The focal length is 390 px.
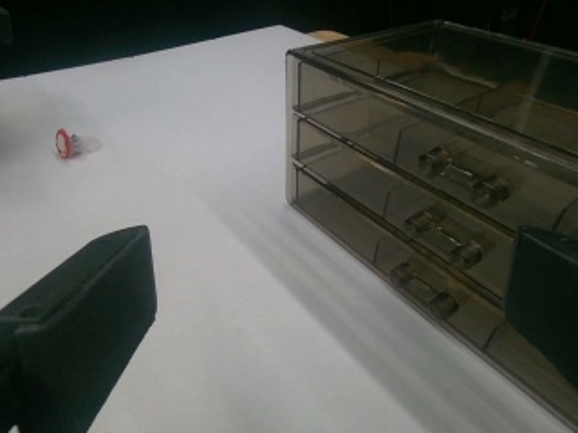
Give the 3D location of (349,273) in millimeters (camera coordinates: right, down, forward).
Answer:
(35, 33, 229)

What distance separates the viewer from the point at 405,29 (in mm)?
253

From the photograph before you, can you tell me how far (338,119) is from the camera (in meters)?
0.206

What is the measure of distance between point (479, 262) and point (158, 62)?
0.475 metres

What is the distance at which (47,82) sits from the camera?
0.455m

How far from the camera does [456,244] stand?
17.0 centimetres

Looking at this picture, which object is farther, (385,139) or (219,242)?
(219,242)

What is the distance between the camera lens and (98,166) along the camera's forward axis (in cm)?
31.7

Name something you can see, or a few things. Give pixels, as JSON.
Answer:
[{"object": "clear band", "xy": [69, 143]}]

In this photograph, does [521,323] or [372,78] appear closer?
[521,323]

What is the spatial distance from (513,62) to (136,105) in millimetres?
339

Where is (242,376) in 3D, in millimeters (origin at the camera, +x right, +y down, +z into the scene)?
(-21, 74, 181)

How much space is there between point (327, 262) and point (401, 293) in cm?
4.6

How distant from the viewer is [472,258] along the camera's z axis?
16.3 centimetres

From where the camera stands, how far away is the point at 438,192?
0.170m

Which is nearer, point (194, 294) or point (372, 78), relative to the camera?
point (372, 78)

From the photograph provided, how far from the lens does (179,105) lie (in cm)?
40.4
